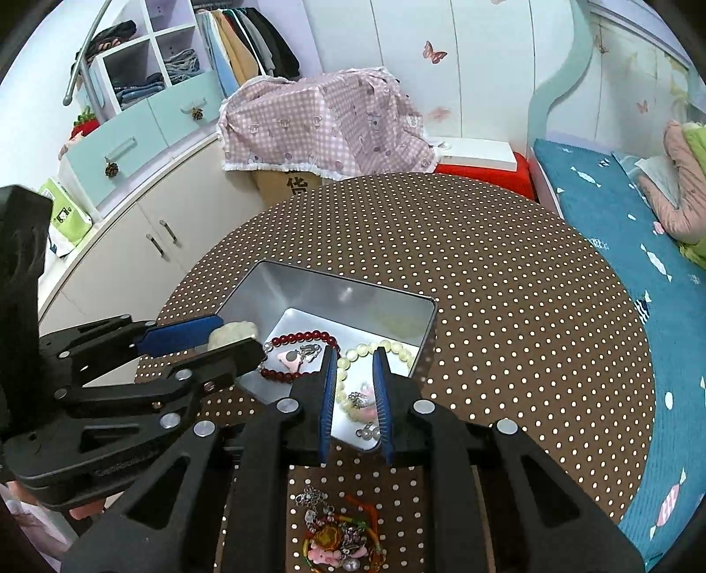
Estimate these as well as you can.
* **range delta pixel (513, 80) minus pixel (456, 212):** 557 mm
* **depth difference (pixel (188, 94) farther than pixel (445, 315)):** 509 mm
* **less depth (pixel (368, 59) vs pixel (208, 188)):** Pixel (208, 188)
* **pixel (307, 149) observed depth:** 861 mm
